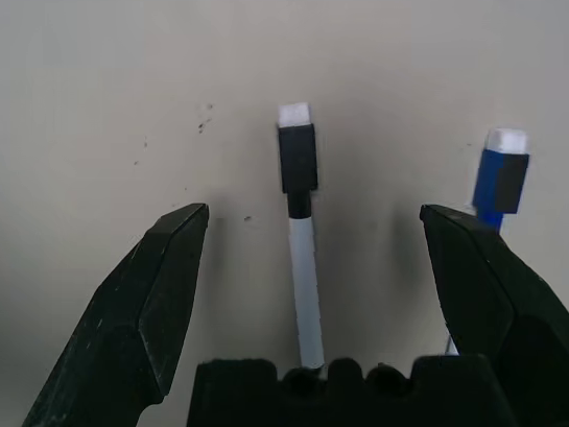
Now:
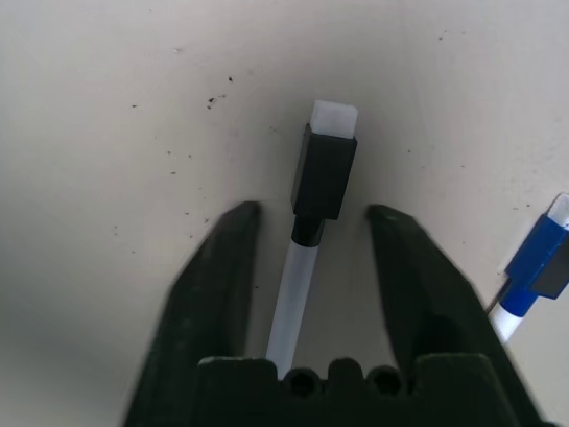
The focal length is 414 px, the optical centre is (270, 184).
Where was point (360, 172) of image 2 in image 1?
[329, 152]
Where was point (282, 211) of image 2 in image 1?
[277, 198]
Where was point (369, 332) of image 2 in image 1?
[379, 287]
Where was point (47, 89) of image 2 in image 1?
[81, 148]
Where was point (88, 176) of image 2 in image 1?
[123, 208]
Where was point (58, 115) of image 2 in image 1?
[92, 165]
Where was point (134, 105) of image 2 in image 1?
[146, 144]
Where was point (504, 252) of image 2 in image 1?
[466, 188]
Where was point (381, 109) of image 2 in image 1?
[329, 99]
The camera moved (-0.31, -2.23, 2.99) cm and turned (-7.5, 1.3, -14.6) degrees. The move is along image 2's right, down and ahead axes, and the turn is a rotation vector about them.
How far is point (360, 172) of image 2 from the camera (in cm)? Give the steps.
In image 1: (329, 152)
Lens distortion: small
Without the rotation = (329, 152) rotated by (7.5, -1.3, 14.6) degrees = (334, 112)
Shift in y = 112 - 172 = -60 px
Pixels from centre = 112 - 184 = -72 px
Depth = (focal length · move down - pixels from centre · move ahead) / shift = (414 · (-2.23) - (-72) · 2.99) / (-60) = (-923.22 - (-215.28)) / (-60) = -707.94 / (-60) = 11.8 cm
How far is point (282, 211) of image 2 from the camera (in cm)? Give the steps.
In image 1: (277, 198)
Lens distortion: small
Without the rotation = (277, 198) rotated by (7.5, -1.3, 14.6) degrees = (271, 144)
Shift in y = 144 - 211 = -67 px
Pixels from centre = 144 - 184 = -40 px
Depth = (focal length · move down - pixels from centre · move ahead) / shift = (414 · (-2.23) - (-40) · 2.99) / (-67) = (-923.22 - (-119.6)) / (-67) = -803.62 / (-67) = 12.0 cm
